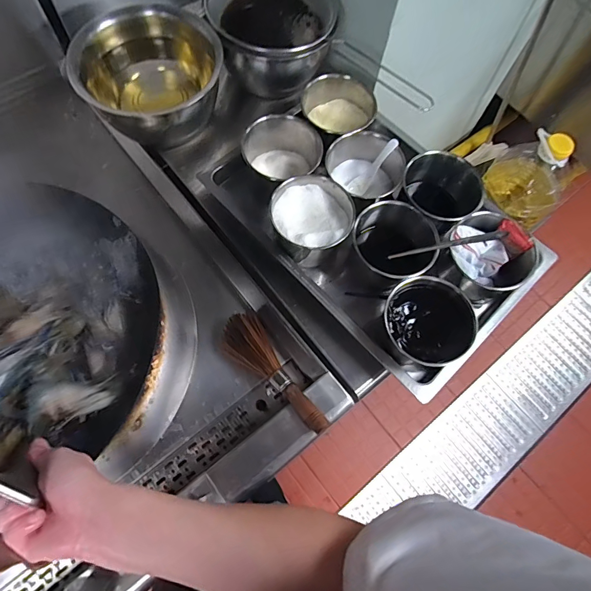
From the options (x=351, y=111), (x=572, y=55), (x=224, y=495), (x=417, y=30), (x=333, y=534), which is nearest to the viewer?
(x=333, y=534)

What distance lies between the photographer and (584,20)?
3.306 ft

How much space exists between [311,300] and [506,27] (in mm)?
980

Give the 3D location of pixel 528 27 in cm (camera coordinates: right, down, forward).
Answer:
(60.8, -70.0, 104.8)

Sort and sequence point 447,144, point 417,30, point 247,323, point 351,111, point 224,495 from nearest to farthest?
point 224,495 → point 247,323 → point 351,111 → point 417,30 → point 447,144

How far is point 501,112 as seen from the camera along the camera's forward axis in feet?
4.461

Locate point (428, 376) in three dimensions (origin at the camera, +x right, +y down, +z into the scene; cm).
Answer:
(23.7, 14.5, 71.7)

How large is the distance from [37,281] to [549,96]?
1552 mm

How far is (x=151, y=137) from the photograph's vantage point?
0.804 meters

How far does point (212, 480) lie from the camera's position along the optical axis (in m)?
0.653

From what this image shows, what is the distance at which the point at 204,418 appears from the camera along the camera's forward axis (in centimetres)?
74.3

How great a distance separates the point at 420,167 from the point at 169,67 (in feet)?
1.848

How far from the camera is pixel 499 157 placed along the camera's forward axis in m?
1.465

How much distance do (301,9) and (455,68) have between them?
651 millimetres

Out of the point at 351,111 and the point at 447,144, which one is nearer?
the point at 351,111

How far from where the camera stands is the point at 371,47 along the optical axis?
2.675 feet

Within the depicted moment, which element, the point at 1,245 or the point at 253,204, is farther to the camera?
the point at 253,204

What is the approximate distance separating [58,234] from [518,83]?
143.2 cm

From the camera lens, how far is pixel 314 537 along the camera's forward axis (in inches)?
13.97

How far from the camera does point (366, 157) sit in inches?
31.70

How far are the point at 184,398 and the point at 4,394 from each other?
0.332m

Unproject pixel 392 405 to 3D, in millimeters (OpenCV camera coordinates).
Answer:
(356, 406, 1482)

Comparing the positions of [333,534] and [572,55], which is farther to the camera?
[572,55]
